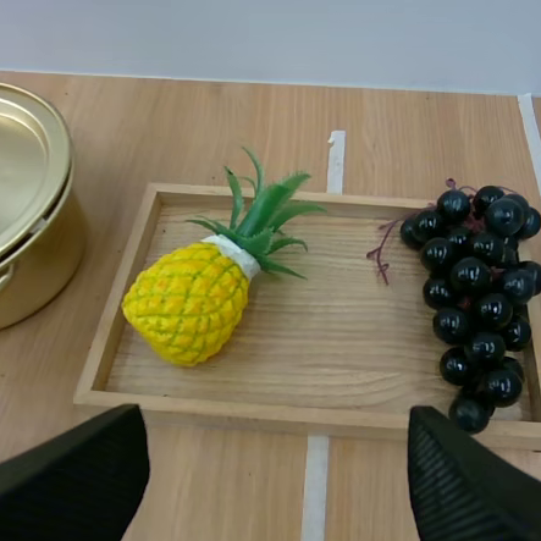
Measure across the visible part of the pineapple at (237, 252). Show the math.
True size ~ 12.4 cm
Edge pixels: (157, 352), (302, 174)
Size in the image = sqrt((302 - 157)**2 + (352 - 174)**2) = 230 px
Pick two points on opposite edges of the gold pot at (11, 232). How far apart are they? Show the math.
True size ~ 15.3 cm
Edge pixels: (10, 86), (10, 324)
Size in the image = 324 - 86 = 238 px
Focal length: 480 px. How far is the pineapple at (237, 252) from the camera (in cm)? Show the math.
Distance = focal length * true size / size in the image = 480 * 12.4 / 230 = 25.9 cm
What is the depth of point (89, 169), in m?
0.369
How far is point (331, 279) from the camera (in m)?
0.312
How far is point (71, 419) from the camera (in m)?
0.271
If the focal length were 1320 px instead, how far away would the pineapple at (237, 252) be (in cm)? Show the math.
Distance = focal length * true size / size in the image = 1320 * 12.4 / 230 = 71.2 cm
